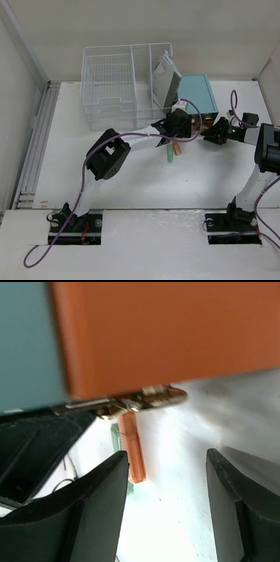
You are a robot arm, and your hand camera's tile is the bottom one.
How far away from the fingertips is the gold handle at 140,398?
0.048 m.
